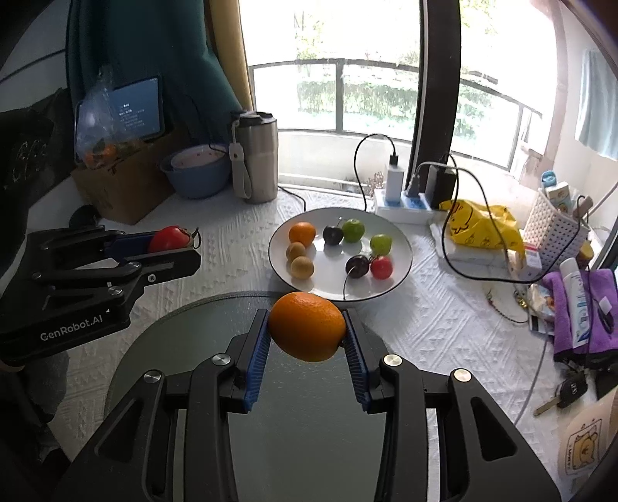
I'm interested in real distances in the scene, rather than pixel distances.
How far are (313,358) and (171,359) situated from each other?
18.6 cm

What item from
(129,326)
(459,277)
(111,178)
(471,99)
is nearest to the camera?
(129,326)

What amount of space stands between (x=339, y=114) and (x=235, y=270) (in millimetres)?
1773

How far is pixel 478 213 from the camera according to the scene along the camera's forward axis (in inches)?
10.44

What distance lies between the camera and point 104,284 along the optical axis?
8.5cm

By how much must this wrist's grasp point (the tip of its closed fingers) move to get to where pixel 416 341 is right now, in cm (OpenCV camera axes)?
(11.3, 5.6, 8.5)

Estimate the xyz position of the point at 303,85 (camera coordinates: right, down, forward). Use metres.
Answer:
(-0.018, -1.334, 1.570)

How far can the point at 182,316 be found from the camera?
244mm

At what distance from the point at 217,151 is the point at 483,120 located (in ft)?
6.450

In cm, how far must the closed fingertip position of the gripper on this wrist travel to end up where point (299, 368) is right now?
10.1

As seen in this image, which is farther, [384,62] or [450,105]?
[384,62]

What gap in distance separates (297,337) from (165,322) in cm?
21.5

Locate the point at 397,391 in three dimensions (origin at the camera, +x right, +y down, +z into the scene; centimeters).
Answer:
(2.9, 4.3, 6.1)

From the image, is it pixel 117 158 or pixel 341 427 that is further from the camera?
pixel 117 158

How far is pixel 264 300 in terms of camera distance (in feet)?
0.869

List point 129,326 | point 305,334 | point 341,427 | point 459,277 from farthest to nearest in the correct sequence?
point 459,277 → point 129,326 → point 341,427 → point 305,334

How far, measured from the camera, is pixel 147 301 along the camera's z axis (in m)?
0.258

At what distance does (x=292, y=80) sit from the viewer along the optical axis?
1.552 meters

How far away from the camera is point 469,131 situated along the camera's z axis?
4.509 ft

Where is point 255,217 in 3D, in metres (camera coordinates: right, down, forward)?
(-0.085, -0.060, 0.400)

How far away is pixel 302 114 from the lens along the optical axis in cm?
173.9

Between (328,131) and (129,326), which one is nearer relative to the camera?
(129,326)

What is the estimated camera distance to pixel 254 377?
0.077 meters

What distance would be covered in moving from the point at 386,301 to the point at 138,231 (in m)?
0.442

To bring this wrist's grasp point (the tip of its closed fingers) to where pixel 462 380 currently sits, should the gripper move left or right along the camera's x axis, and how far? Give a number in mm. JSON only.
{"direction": "right", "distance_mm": 53}

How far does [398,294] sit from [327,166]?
174.3cm

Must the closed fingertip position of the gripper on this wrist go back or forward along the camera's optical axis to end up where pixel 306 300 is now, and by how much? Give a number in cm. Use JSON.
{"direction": "back", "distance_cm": 2.2}
